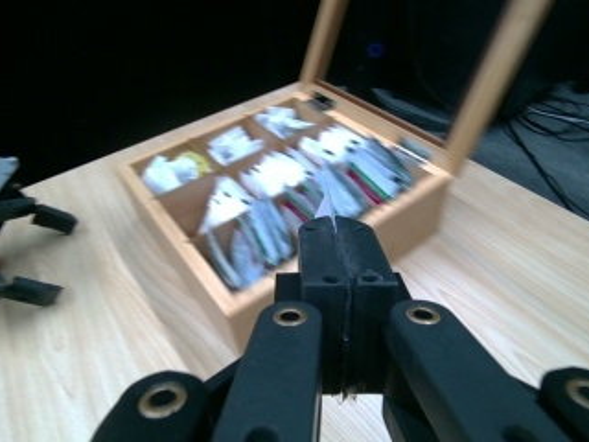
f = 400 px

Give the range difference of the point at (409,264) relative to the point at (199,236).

0.059 metres.

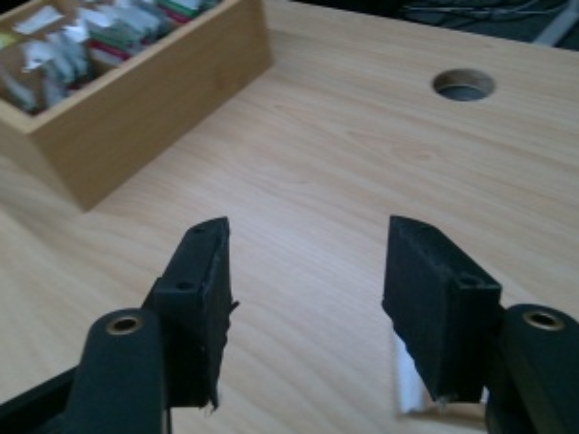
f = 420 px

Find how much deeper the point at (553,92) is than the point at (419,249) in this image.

0.245 metres.

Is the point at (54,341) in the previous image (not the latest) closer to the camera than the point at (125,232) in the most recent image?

No.

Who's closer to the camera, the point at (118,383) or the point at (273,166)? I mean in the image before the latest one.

The point at (118,383).

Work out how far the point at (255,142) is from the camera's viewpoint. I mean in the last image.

0.336 metres.

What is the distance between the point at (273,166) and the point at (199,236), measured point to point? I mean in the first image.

0.109 metres.

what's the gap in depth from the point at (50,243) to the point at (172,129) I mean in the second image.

0.052 metres.

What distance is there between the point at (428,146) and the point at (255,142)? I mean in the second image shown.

0.133 metres.

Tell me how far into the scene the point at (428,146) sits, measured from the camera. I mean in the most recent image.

0.308 metres.

